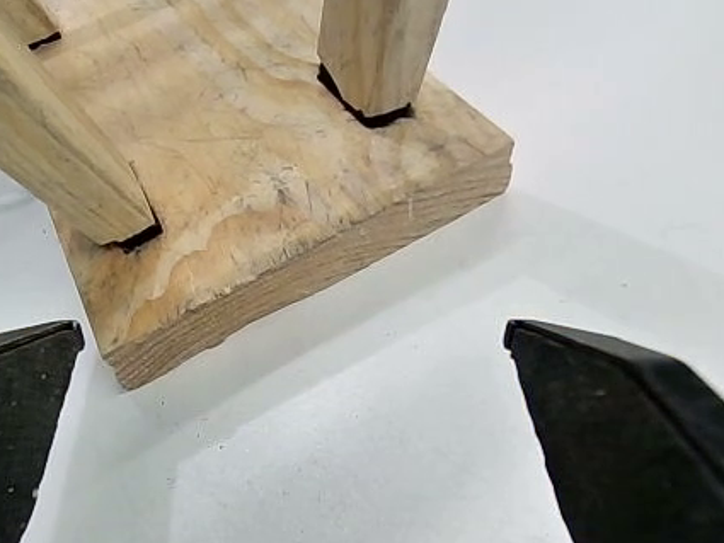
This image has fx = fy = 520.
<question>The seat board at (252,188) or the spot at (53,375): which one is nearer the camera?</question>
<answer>spot at (53,375)</answer>
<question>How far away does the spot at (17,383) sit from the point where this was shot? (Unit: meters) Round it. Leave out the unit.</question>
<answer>0.07</answer>
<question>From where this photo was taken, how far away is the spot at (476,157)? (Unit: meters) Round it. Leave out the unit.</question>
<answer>0.17</answer>
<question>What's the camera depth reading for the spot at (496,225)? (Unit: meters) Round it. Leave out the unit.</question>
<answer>0.18</answer>
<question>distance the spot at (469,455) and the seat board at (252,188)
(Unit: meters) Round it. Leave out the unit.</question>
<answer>0.10</answer>
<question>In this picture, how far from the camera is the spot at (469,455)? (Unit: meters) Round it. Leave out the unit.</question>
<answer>0.14</answer>
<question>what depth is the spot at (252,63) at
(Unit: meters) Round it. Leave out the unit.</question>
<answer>0.20</answer>
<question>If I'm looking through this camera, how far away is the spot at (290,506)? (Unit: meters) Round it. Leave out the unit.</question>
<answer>0.13</answer>
